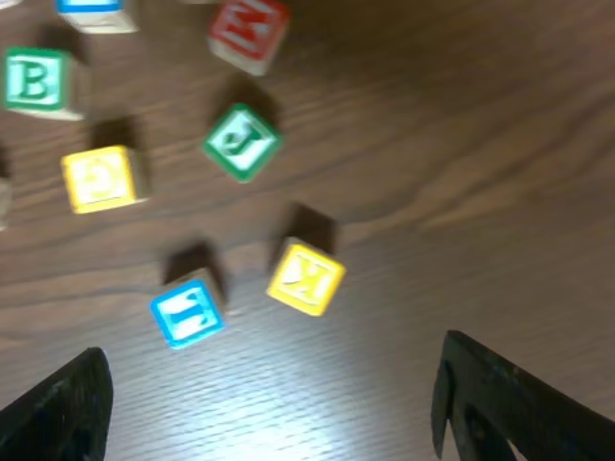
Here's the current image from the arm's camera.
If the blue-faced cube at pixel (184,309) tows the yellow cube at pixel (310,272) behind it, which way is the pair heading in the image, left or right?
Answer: Left.
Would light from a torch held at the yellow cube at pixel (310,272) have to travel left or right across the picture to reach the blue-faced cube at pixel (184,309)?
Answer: Left.
